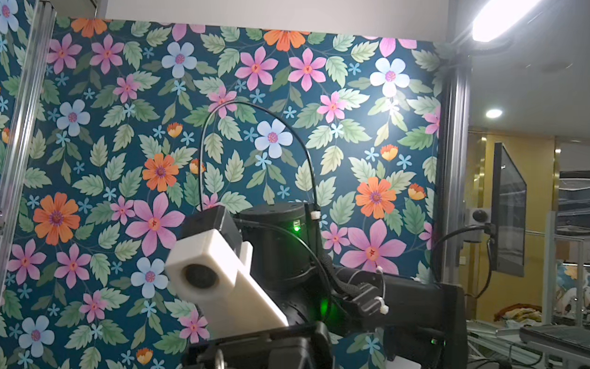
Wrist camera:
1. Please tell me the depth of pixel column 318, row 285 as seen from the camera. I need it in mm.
303 mm
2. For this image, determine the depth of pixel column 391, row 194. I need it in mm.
787 mm
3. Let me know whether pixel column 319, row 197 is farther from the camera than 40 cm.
yes
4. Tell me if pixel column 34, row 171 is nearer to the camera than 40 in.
yes
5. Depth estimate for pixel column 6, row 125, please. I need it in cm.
63.7 cm
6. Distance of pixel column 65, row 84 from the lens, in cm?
72.4 cm
